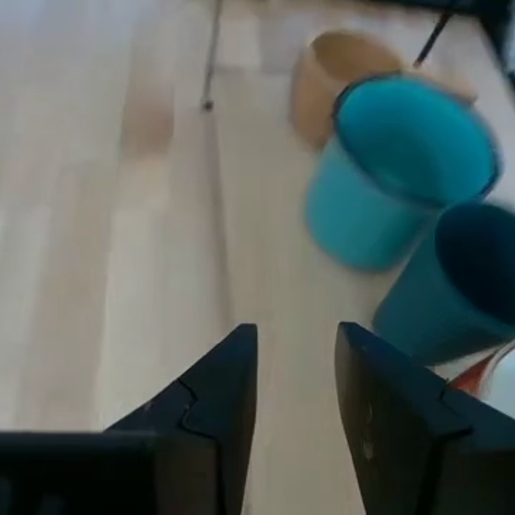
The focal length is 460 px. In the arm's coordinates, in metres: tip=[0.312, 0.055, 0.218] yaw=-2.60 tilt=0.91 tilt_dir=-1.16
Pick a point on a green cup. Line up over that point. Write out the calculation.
Green cup: at (482, 291)
Spot straight below the gripper: (213, 473)
Error right in the image ≈ 0.152 m
Error up in the image ≈ 0.093 m
Image right, in the arm's axes = (cos(yaw), sin(yaw)) = (cos(-2.60), sin(-2.60)) = (-0.857, -0.516)
Image up, in the arm's axes = (-sin(yaw), cos(yaw)) = (0.516, -0.857)
Move = error right × image right + error up × image up = 0.152 × (-0.857, -0.516) + 0.093 × (0.516, -0.857) = (-0.082, -0.158) m
Target = tip + move = (0.312, 0.055) + (-0.082, -0.158) = (0.230, -0.103) m
Length of the move = √((-0.082)² + (-0.158)²) = 0.178 m
Lined up before the move (within 0.02 m)? 0.178 ≥ 0.02, so no
